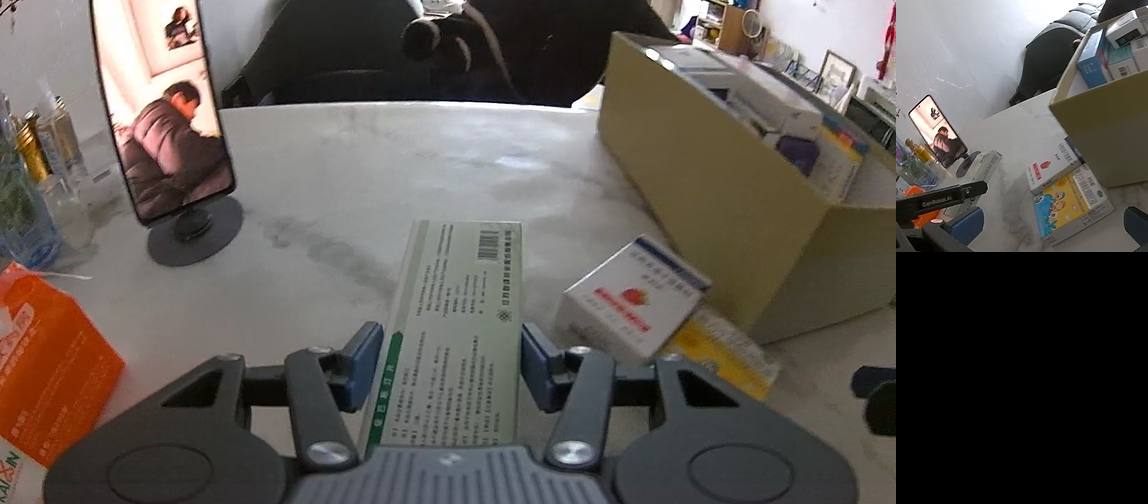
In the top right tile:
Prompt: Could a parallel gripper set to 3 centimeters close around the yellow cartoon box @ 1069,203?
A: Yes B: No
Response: B: No

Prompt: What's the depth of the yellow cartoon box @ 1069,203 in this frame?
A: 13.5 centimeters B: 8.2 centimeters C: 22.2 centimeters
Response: C: 22.2 centimeters

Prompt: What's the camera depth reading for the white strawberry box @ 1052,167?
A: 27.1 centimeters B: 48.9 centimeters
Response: A: 27.1 centimeters

